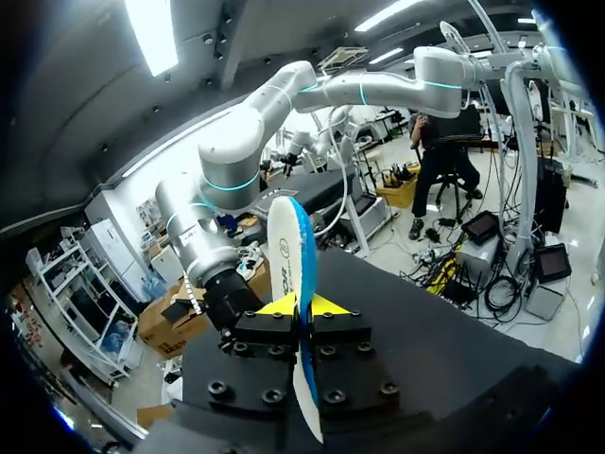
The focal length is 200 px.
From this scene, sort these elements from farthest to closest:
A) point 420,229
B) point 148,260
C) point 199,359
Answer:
point 148,260 > point 420,229 > point 199,359

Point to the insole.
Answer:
(286,251)

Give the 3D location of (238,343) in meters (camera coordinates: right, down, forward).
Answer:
(-0.026, 0.049, 0.066)

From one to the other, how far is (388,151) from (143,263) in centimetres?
611.7

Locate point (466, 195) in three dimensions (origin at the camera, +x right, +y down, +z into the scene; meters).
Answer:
(1.743, -0.288, 1.616)

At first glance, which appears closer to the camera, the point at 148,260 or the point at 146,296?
the point at 146,296

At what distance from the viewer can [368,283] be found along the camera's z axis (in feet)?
1.567

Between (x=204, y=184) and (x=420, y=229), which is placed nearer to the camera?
(x=204, y=184)

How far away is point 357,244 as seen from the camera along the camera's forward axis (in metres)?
1.766

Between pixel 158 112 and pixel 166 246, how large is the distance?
2.901m

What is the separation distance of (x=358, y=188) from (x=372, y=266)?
1530mm

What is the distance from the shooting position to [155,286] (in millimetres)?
2562

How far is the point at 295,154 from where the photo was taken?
1.359 m

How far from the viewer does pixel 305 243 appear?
0.104 meters

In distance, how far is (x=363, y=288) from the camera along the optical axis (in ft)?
1.541

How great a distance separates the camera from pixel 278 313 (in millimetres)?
88

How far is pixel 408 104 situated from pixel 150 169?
492.9cm

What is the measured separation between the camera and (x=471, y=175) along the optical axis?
1356mm
